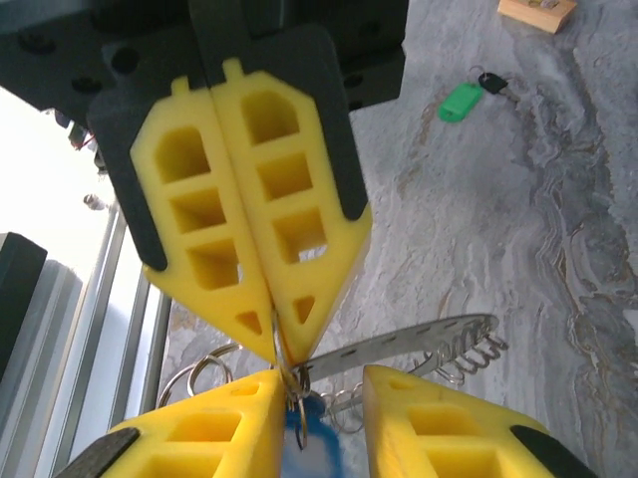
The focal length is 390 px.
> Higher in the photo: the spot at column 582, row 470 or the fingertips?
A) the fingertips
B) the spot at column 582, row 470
A
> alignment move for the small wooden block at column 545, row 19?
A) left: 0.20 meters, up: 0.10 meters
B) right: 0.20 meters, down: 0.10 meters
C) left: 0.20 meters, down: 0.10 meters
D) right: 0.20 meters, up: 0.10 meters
D
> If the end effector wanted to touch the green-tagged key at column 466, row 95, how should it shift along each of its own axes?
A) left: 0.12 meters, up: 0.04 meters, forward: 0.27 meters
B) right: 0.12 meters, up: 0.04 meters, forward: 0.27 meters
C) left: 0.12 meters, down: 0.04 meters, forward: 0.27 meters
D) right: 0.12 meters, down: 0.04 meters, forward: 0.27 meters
B
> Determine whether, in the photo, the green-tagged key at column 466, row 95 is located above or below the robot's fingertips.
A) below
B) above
B
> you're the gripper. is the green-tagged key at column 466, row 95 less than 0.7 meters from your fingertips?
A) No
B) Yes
B
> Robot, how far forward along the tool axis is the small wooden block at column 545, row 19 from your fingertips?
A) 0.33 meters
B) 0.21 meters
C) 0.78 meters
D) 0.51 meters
A
